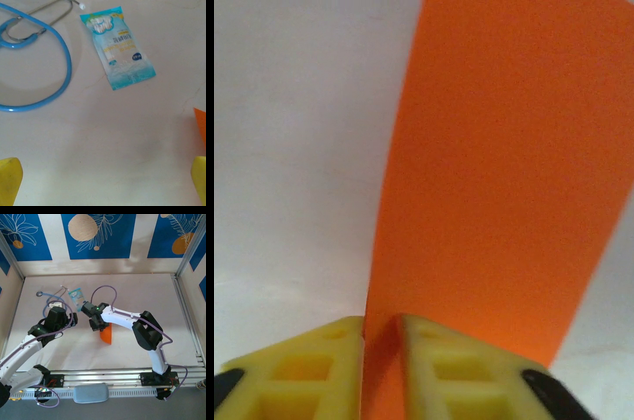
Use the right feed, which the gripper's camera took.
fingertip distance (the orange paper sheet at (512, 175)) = 2.7 in.
